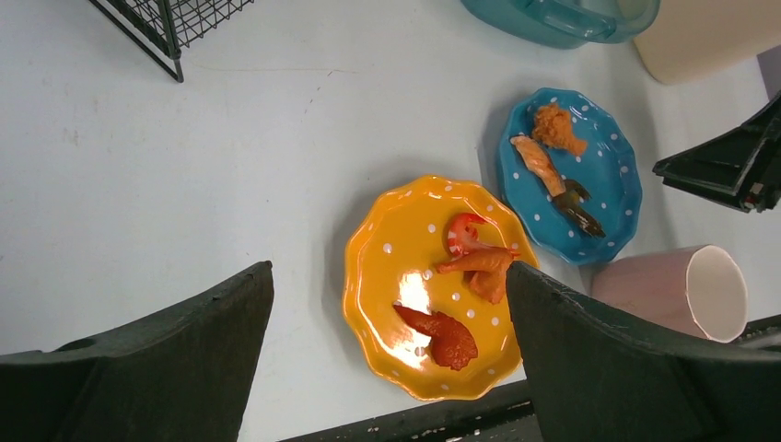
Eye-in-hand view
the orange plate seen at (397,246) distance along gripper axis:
0.129 metres.
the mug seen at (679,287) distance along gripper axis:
0.093 metres.
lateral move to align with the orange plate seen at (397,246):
Right by 0.006 metres.
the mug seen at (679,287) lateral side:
Right.
